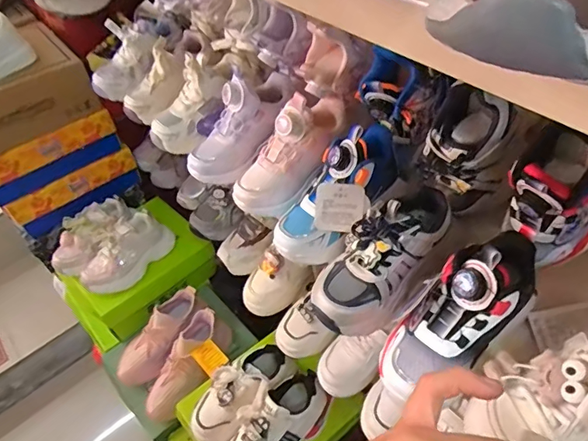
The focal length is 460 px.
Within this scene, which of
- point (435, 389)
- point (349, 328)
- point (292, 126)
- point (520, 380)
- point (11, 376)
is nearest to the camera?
point (435, 389)

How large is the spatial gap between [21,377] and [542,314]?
54.43 inches

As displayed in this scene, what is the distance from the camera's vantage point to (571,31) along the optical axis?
0.132 m

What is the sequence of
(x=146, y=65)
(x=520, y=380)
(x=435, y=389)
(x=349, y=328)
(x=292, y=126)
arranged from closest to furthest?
1. (x=435, y=389)
2. (x=520, y=380)
3. (x=349, y=328)
4. (x=292, y=126)
5. (x=146, y=65)

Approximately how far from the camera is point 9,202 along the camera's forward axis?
82.3cm

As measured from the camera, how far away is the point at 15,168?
31.33 inches

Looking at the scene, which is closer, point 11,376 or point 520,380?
point 520,380

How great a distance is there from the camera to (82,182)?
0.894 m

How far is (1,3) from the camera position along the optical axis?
0.835 meters

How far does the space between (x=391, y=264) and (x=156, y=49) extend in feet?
1.632

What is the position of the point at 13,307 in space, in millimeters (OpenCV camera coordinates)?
(-821, 257, 1362)

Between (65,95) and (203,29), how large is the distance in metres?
0.263

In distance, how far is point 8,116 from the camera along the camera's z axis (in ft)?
2.434

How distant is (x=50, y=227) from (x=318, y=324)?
56.5 cm

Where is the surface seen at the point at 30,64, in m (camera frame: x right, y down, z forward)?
(-0.427, -0.254, 0.759)

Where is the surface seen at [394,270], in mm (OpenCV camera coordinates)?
(98, 49, 439)

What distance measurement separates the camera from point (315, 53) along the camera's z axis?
57.5 centimetres

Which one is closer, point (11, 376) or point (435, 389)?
point (435, 389)

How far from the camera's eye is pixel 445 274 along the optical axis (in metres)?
0.407

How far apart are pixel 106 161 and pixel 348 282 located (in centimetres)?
64.1

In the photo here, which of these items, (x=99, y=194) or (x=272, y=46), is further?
(x=99, y=194)

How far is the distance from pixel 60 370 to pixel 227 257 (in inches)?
35.58

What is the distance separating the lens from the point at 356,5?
1.007 feet
